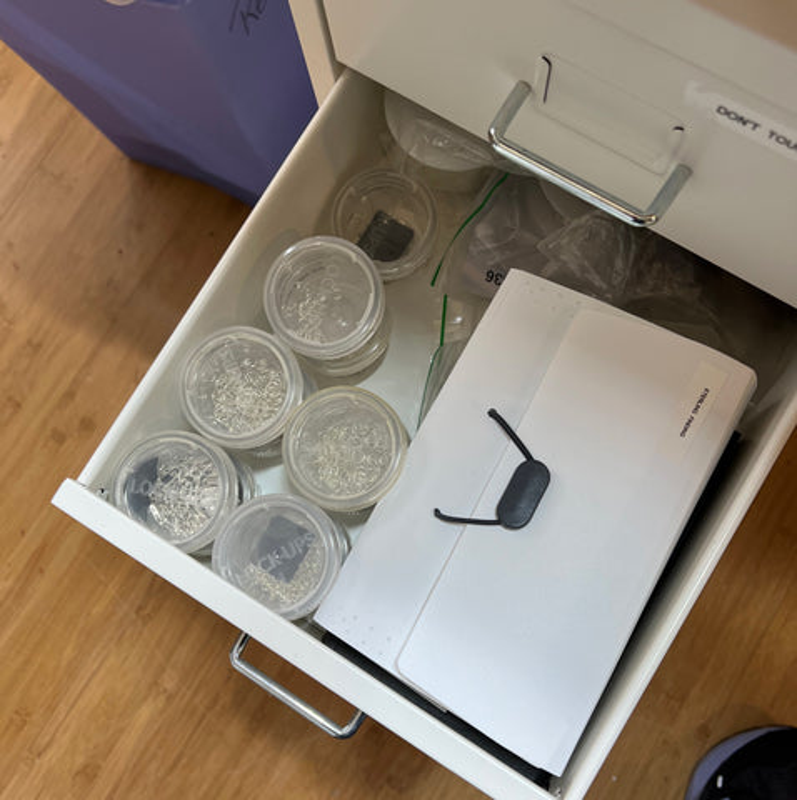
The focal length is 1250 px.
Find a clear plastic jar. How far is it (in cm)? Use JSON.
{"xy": [180, 487], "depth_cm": 89.6}
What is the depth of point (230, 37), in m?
0.87
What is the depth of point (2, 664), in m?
1.18
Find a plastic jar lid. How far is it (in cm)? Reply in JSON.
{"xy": [280, 552], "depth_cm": 89.0}
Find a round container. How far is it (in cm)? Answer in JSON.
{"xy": [327, 305], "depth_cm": 94.5}
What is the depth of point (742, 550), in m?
1.13
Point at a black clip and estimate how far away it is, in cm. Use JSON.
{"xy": [516, 487], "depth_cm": 80.7}
